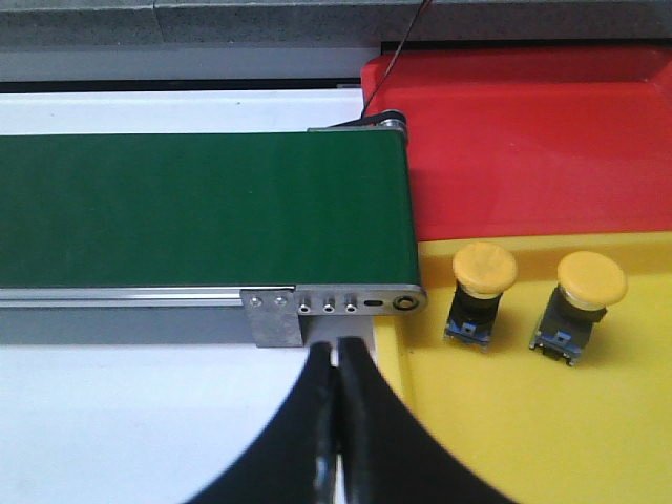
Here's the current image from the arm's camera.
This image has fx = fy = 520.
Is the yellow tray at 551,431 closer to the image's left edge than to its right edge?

no

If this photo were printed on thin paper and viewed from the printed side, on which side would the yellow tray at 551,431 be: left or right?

right

